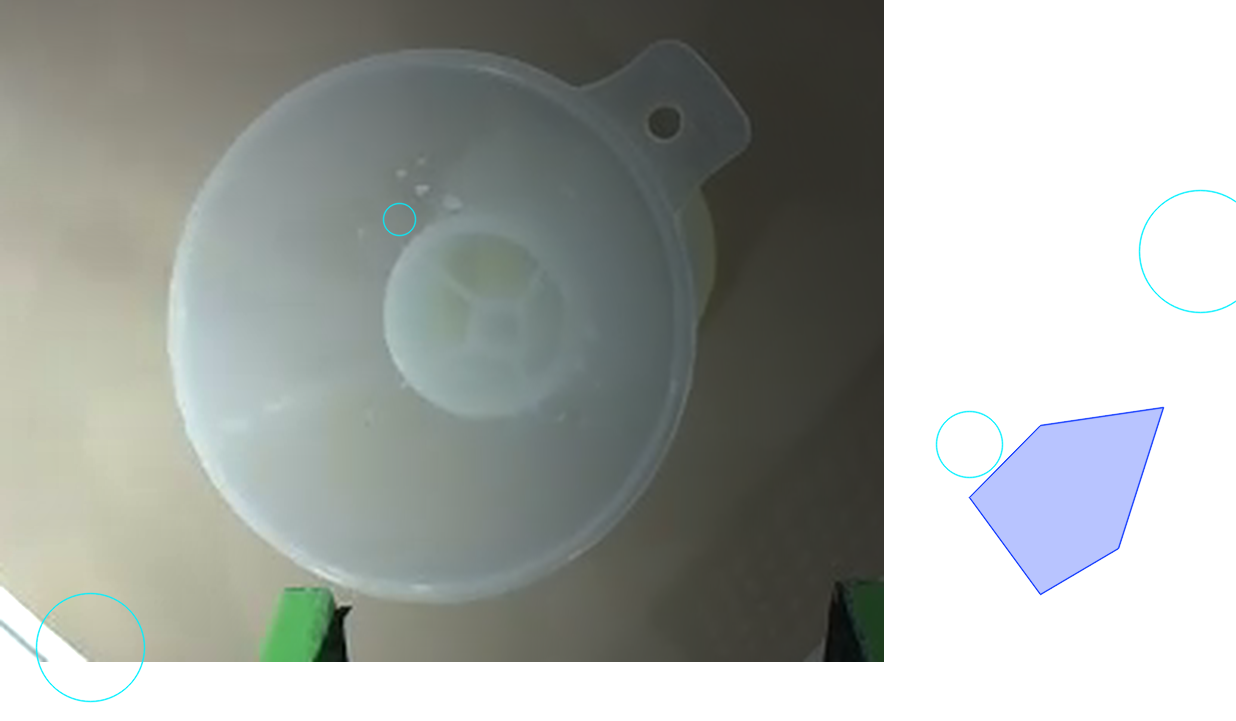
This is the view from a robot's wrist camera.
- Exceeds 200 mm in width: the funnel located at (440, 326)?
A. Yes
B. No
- B.
